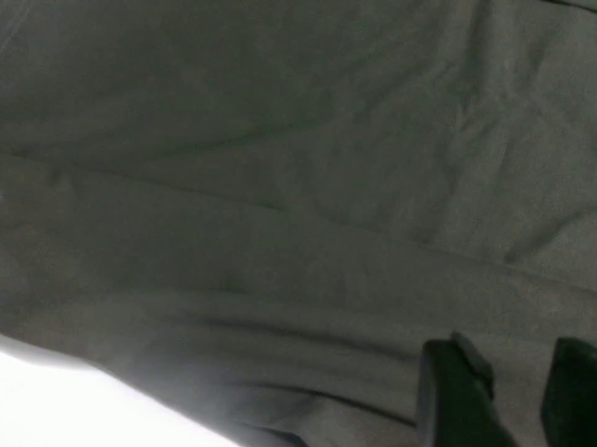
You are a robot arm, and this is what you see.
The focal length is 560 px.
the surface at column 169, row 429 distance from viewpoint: 12 in
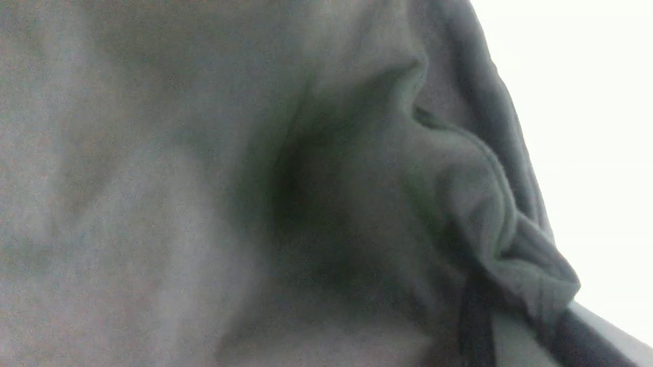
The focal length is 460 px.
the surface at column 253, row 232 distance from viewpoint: 6 in
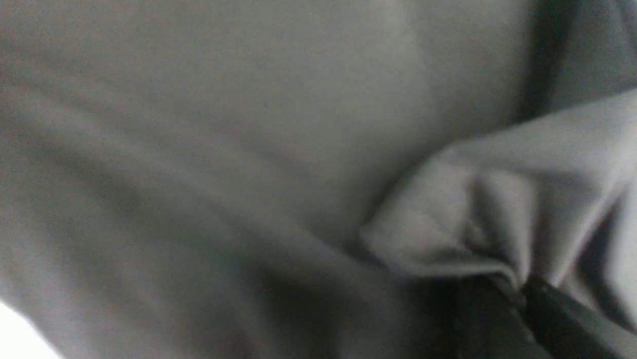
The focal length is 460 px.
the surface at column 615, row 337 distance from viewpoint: 4 in
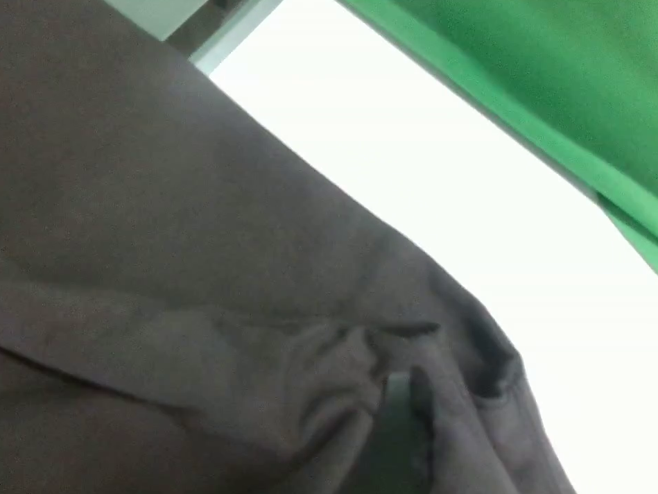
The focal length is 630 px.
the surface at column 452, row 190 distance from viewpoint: 11 in
